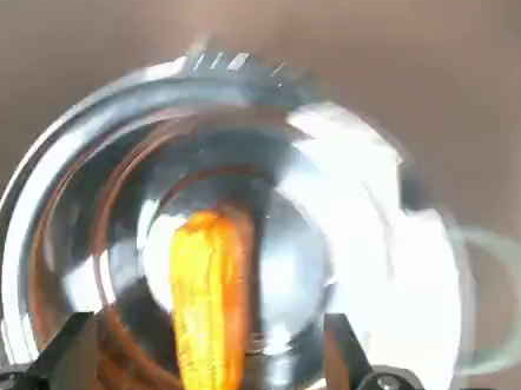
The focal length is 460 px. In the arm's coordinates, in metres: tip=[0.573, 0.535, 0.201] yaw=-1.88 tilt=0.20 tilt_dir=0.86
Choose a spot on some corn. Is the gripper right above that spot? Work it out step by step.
Corn: at (208, 310)
Where the gripper would land: (269, 231)
Offset right in the image ≈ -0.031 m
Offset up in the image ≈ -0.037 m
Image right, in the arm's axes = (cos(yaw), sin(yaw)) = (cos(-1.88), sin(-1.88)) = (-0.304, -0.953)
Image up, in the arm's axes = (-sin(yaw), cos(yaw)) = (0.953, -0.304)
Move = offset right × image right + offset up × image up = -0.031 × (-0.304, -0.953) + (-0.037) × (0.953, -0.304) = (-0.026, 0.041) m
Goal = tip + move = (0.573, 0.535) + (-0.026, 0.041) = (0.547, 0.576) m
Length of the move = √((-0.026)² + 0.041²) = 0.049 m
Lined up (within 0.02 m)? 0.049 ≥ 0.02, so no
